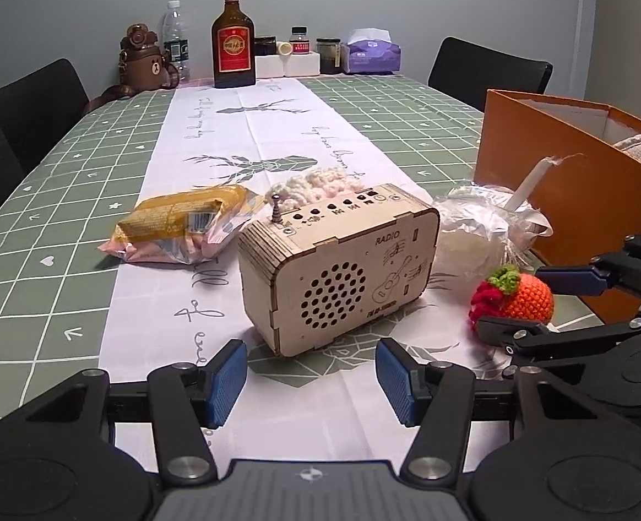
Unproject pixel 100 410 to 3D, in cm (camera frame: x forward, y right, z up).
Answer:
(7.6, -4.8, -3.3)

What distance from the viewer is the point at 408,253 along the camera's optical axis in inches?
9.49

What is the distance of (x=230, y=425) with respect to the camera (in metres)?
0.194

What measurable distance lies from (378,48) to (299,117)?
51.6 cm

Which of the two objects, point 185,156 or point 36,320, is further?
point 185,156

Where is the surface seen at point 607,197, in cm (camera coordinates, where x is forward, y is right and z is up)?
(23.7, 20.4, 4.3)

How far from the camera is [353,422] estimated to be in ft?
0.649

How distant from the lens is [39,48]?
799 mm

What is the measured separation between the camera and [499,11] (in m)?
1.067

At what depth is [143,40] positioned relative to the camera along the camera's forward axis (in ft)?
2.707

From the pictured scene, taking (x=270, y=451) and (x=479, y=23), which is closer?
(x=270, y=451)

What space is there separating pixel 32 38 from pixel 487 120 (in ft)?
3.669

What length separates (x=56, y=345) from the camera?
22.7 centimetres

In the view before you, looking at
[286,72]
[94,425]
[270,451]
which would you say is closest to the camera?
[94,425]

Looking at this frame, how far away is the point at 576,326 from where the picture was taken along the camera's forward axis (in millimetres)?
253

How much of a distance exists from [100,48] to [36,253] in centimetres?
83.8

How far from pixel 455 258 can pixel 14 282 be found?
0.350 m
